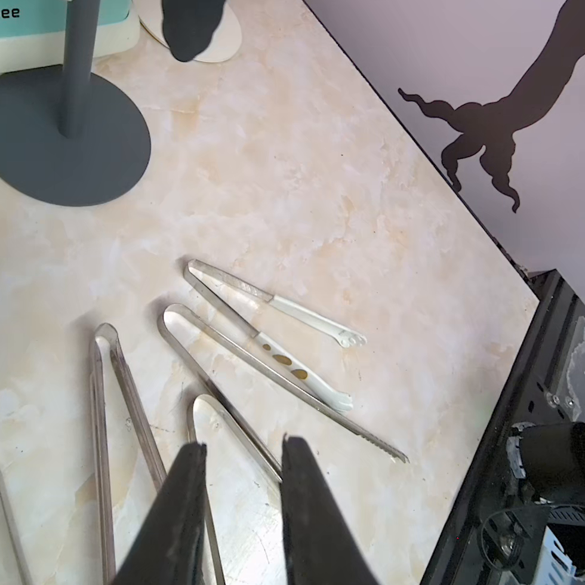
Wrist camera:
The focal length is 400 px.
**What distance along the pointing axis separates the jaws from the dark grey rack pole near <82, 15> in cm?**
21.9 cm

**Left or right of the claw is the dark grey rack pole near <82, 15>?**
left

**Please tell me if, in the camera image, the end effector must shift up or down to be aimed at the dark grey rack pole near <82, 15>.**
up

